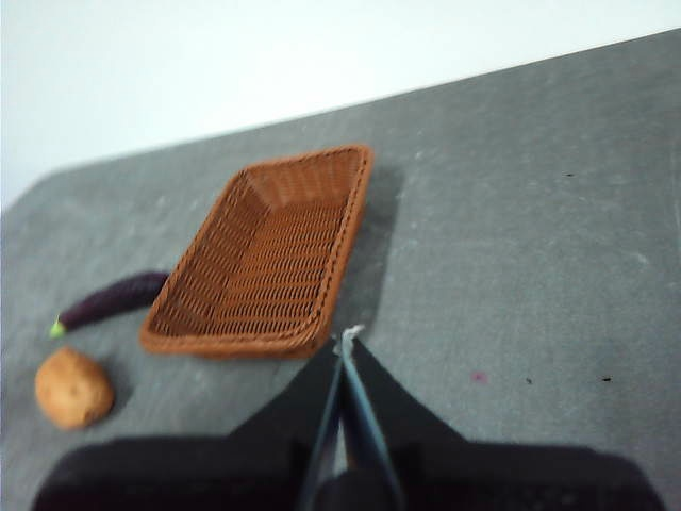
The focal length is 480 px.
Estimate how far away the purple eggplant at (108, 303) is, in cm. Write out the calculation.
Actual size ≈ 3.2 cm
Opposite edges: (103, 289), (112, 315)
Size in pixels = √((112 − 103)² + (315 − 289)²) = 28 px
Distance from the camera = focal length × actual size / size in pixels = 480 × 3.2 / 28 = 54.9 cm
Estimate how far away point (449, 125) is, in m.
0.648
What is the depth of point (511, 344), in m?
0.385
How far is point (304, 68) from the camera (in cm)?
76.6
